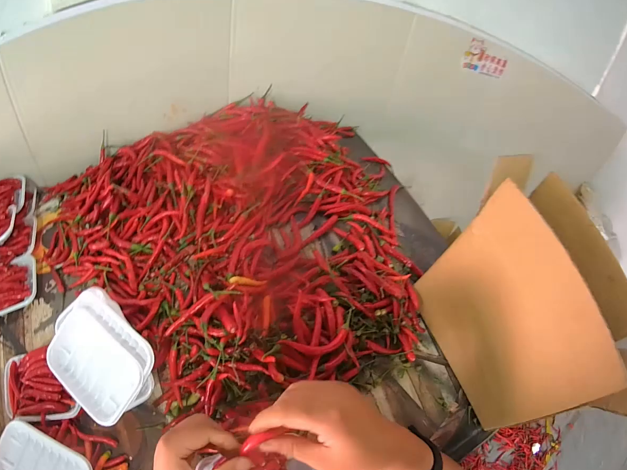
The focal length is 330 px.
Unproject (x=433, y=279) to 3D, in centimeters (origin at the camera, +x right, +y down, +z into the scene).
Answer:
(16.9, 5.7, 43.2)

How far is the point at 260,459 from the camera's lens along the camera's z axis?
0.900 feet

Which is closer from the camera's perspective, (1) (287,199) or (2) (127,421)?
(2) (127,421)

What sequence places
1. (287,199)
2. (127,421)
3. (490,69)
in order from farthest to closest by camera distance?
(490,69), (287,199), (127,421)

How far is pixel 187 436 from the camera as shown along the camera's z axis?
0.760 feet

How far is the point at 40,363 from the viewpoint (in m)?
0.273

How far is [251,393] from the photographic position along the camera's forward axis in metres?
0.337

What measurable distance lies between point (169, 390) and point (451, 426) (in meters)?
0.396

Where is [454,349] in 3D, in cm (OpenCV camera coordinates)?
(20.4, 15.4, 41.1)

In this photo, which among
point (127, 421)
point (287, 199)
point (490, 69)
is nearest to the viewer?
point (127, 421)

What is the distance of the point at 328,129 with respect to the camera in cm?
69.2

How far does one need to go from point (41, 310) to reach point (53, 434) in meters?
0.194

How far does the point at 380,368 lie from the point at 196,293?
0.887ft

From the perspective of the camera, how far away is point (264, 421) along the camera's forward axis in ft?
0.737

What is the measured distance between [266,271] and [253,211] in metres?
0.103

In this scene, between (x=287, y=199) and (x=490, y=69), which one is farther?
(x=490, y=69)

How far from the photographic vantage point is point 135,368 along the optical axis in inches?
11.75

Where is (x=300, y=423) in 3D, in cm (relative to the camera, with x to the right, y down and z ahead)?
(-0.7, 14.1, 21.5)

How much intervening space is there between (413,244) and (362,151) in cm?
24.7

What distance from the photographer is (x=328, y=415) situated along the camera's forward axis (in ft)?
0.700

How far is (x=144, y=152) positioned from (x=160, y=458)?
490mm

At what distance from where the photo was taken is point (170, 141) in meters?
0.545
